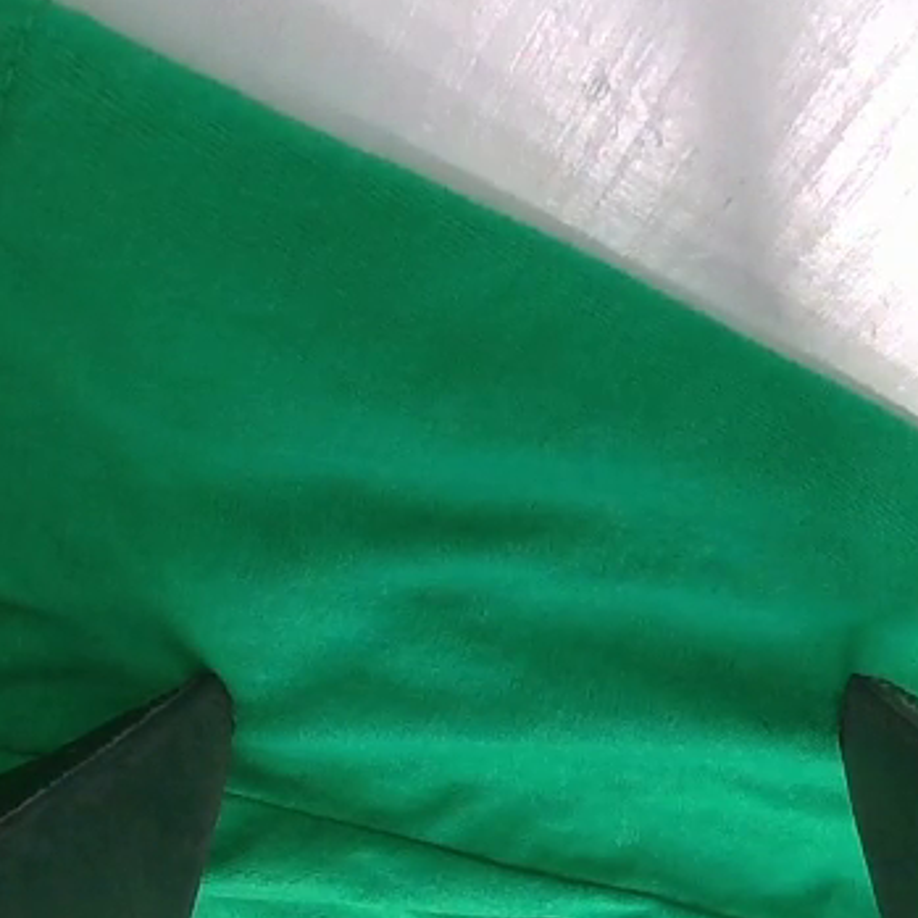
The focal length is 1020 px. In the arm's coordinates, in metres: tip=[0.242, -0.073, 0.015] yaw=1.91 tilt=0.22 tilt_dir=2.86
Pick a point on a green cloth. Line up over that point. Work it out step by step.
Green cloth: pixel (106, 385)
Where the gripper would land: (513, 704)
Offset right in the picture ≈ -0.045 m
Offset up in the picture ≈ 0.054 m
Picture right, in the arm's axes = (cos(yaw), sin(yaw)) = (cos(1.91), sin(1.91)) = (-0.333, 0.943)
Picture up, in the arm's axes = (-sin(yaw), cos(yaw)) = (-0.943, -0.333)
Move = offset right · picture right + offset up · picture up = -0.045 · (-0.333, 0.943) + 0.054 · (-0.943, -0.333) = (-0.036, -0.060) m
New position = tip + move = (0.242, -0.073) + (-0.036, -0.060) = (0.206, -0.133) m
Length of the move = √((-0.036)² + (-0.060)²) = 0.070 m
Lined up to begin with (within 0.02 m)? 0.070 ≥ 0.02, so no
